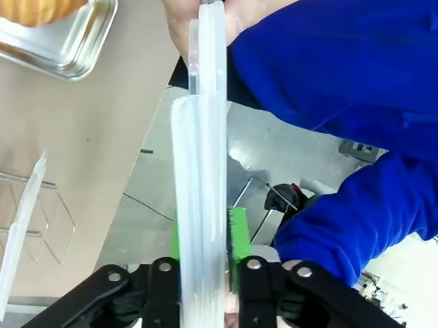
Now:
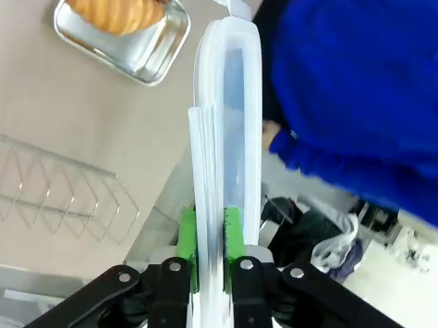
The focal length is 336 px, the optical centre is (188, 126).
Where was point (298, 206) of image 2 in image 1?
[302, 192]
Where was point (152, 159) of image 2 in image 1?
[102, 163]
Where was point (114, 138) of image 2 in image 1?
[51, 144]
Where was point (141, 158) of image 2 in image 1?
[88, 164]
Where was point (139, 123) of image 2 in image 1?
[78, 124]
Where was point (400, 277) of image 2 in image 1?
[416, 253]
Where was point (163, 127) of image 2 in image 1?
[109, 127]
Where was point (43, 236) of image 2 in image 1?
out of view
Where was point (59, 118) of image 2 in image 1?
out of view
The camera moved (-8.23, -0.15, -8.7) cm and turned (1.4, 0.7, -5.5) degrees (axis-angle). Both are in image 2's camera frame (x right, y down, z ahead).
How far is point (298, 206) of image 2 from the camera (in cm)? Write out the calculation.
In image 1: (302, 192)
Lens distortion: too large to triangulate
Depth ≈ 213.9 cm
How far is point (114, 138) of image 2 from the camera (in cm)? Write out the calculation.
In image 1: (51, 144)
Lens distortion: too large to triangulate
Depth ≈ 53.1 cm
